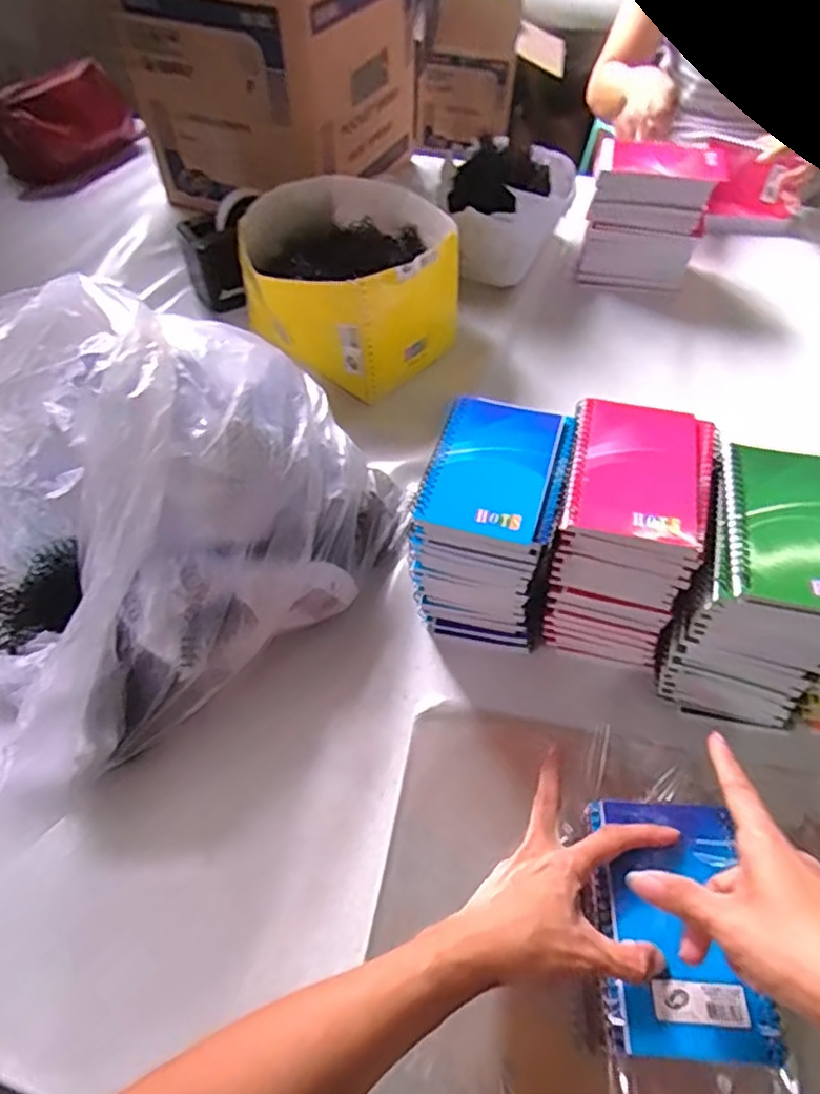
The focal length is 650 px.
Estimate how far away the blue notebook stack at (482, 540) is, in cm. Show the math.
Opposite edges: (505, 403), (462, 639)
True size ≈ 19.4 cm
Size in the image = √((505 - 462)² + (639 - 403)²) = 240 px
Depth = focal length × true size / size in the image = 650 × 19.4 / 240 = 52.5 cm
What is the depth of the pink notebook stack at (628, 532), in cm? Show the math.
Opposite edges: (652, 407), (610, 662)
True size ≈ 20.4 cm
Size in the image = √((652 - 610)² + (662 - 407)²) = 258 px
Depth = focal length × true size / size in the image = 650 × 20.4 / 258 = 51.4 cm
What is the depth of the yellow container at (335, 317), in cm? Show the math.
Opposite edges: (359, 177), (359, 400)
True size ≈ 26.2 cm
Size in the image = 400 - 177 = 223 px
Depth = focal length × true size / size in the image = 650 × 26.2 / 223 = 76.4 cm
